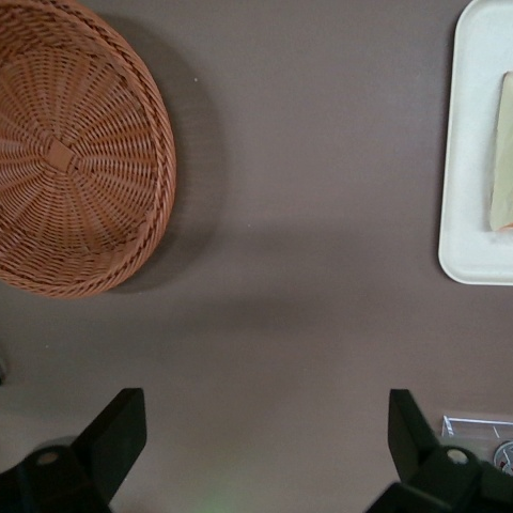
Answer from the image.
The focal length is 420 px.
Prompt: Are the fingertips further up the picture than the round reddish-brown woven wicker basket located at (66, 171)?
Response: no

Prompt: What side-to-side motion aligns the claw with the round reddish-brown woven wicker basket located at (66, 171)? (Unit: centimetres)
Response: left by 24.2 cm

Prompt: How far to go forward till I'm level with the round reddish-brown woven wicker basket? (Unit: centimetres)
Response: 30.8 cm

